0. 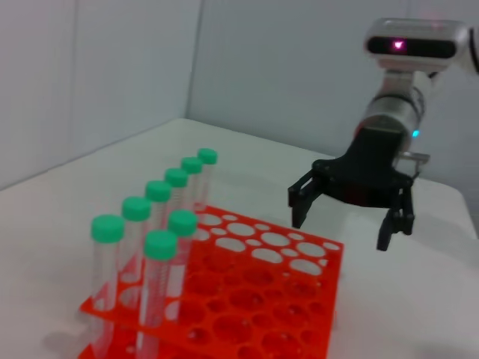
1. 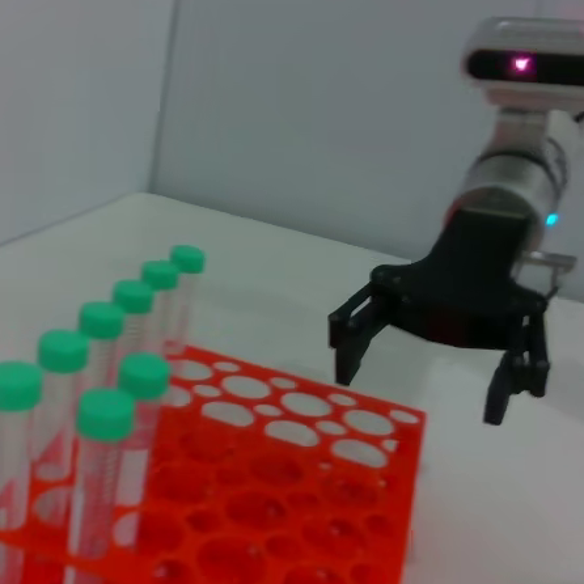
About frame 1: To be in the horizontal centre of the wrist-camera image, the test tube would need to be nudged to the right.
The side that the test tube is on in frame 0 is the left.
